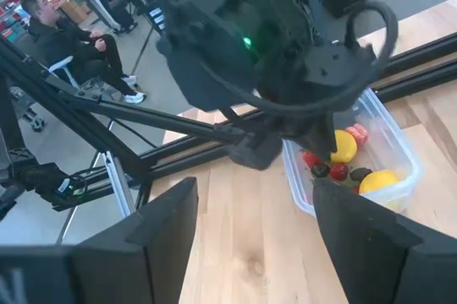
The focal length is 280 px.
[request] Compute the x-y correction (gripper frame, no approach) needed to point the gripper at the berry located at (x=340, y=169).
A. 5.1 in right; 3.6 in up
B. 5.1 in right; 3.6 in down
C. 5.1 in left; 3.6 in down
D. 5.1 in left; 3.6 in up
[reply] B
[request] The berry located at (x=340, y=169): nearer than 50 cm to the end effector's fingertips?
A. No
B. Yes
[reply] B
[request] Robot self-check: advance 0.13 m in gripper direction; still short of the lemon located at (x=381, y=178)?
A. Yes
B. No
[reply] A
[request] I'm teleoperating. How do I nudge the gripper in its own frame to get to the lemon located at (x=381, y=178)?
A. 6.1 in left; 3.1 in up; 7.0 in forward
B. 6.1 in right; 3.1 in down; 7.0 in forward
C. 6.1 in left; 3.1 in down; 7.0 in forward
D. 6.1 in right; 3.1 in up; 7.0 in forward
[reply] B
